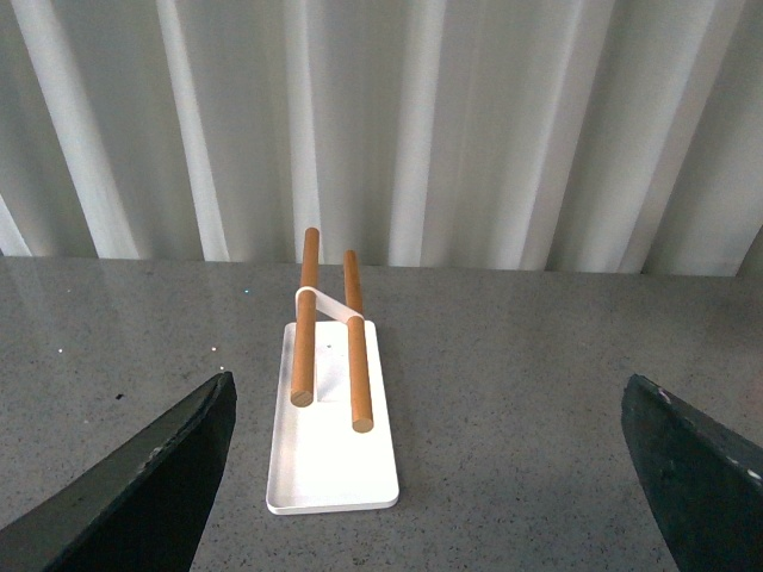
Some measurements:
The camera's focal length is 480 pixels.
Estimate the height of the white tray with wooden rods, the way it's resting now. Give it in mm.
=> 143 mm
